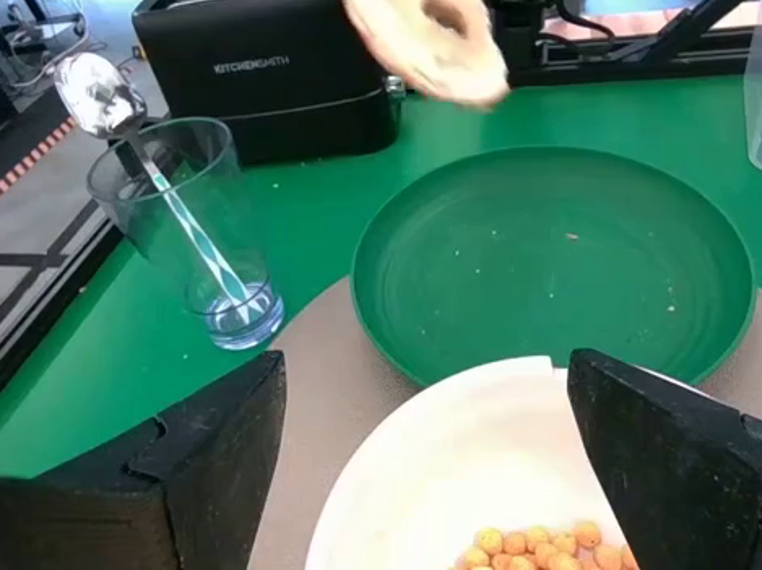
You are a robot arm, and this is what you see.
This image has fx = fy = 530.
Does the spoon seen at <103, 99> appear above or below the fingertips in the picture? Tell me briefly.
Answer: In the picture, the spoon seen at <103, 99> is above the fingertips.
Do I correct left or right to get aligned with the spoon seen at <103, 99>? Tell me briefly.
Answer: Easy: left.
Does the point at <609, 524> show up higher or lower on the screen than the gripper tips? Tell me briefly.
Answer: The point at <609, 524> is lower in the camera image.
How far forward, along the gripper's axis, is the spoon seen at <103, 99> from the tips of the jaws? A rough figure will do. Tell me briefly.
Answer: That'd be 248 mm.
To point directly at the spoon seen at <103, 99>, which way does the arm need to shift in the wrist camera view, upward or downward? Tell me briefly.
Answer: Go up.
